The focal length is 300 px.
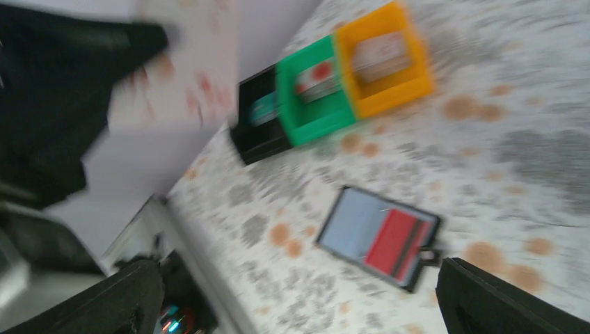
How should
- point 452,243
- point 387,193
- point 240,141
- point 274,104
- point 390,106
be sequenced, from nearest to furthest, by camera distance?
point 452,243, point 387,193, point 390,106, point 240,141, point 274,104

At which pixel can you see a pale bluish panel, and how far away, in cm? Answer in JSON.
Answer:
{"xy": [351, 223], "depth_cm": 43.8}

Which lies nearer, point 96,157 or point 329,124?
point 329,124

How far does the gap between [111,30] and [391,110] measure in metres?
0.443

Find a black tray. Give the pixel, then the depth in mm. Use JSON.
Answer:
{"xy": [257, 122], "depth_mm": 648}

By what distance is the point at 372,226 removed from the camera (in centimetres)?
41.6

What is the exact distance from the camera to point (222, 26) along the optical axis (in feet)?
0.454

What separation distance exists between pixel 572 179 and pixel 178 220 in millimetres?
667

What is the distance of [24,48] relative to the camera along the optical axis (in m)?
0.127

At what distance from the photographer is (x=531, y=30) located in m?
0.436

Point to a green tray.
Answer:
(325, 117)

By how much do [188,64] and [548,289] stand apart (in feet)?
1.261

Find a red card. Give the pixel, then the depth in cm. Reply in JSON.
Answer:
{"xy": [394, 240], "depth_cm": 39.1}

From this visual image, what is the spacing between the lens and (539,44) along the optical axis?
0.420 m

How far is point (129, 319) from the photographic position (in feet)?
0.269

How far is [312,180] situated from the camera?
20.43 inches

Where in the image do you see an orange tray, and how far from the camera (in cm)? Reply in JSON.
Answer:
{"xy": [394, 88], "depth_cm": 45.9}

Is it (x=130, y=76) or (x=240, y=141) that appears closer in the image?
(x=130, y=76)

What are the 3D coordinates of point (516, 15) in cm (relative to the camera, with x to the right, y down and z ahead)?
(34.2, -23.9, 45.9)

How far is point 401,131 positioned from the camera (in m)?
0.472

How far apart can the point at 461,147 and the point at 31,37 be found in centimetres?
44.5

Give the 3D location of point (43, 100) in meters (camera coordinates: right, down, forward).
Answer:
(-0.096, -0.026, 0.113)
